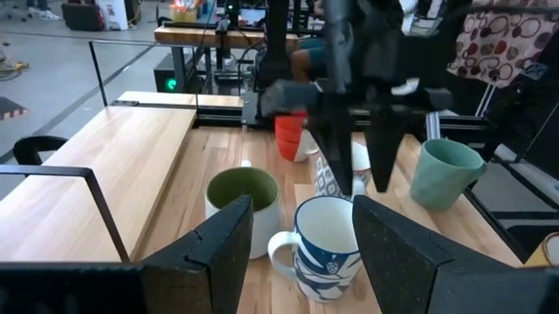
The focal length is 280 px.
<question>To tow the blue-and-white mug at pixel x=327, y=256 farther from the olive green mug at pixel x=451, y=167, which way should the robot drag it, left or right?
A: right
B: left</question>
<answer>B: left</answer>
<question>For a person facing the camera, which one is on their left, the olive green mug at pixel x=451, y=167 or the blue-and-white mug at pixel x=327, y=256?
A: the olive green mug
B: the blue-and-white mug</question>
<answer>A: the olive green mug</answer>
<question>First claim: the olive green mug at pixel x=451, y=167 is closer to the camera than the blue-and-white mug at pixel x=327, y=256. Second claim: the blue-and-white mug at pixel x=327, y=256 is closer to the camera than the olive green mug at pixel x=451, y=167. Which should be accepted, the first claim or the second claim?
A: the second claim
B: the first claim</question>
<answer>A: the second claim</answer>
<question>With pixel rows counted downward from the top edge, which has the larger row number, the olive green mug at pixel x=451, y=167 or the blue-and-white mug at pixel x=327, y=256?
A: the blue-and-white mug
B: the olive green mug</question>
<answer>A: the blue-and-white mug</answer>
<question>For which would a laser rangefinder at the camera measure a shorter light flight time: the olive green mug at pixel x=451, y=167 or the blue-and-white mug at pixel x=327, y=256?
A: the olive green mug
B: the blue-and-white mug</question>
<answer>B: the blue-and-white mug</answer>
